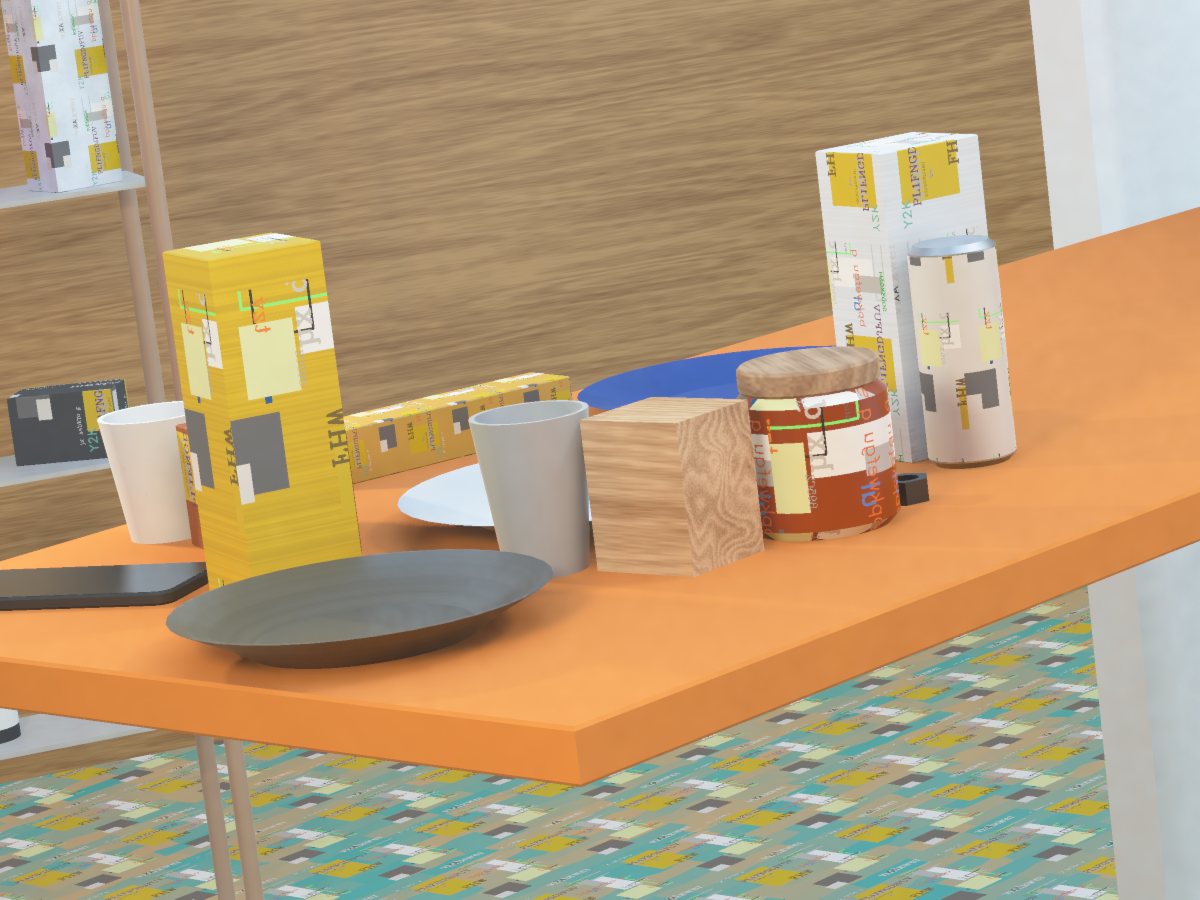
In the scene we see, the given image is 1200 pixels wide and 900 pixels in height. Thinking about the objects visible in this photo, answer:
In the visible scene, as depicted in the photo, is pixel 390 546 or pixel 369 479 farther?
pixel 369 479

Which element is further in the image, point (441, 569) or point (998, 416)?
point (998, 416)

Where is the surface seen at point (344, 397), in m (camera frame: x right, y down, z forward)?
(-0.353, -0.073, 5.525)

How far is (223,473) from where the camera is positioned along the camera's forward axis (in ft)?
7.308

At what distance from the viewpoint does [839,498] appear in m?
2.228

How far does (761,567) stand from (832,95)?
11.697ft

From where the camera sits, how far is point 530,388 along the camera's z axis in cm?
265.3

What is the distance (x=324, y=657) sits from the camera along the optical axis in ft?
6.745

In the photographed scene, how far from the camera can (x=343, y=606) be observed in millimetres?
2191

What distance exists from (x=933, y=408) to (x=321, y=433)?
38.9cm

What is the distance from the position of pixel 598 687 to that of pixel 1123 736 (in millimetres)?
1718

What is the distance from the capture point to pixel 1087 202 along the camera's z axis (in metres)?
3.508

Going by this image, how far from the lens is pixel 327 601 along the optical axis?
7.202 feet

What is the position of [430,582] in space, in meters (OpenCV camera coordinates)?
(-0.093, 0.073, 2.197)

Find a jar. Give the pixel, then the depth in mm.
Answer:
[820, 442], 2222 mm

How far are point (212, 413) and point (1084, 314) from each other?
87.7 cm

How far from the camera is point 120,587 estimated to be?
90.54 inches

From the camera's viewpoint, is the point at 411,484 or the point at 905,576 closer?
the point at 905,576

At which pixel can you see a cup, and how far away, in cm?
(148, 470), 244.3 cm
